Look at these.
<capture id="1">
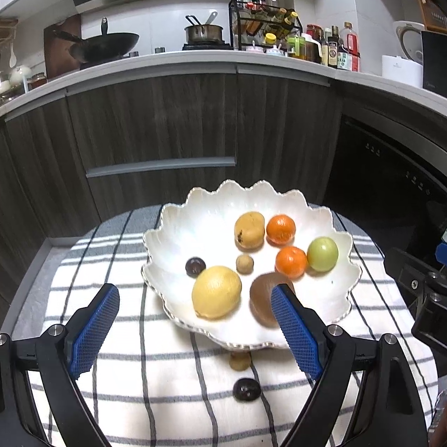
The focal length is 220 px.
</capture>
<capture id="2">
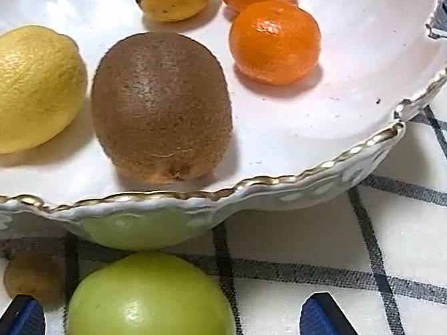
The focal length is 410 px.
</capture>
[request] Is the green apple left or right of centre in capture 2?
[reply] left
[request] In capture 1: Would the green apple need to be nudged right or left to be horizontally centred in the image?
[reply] left
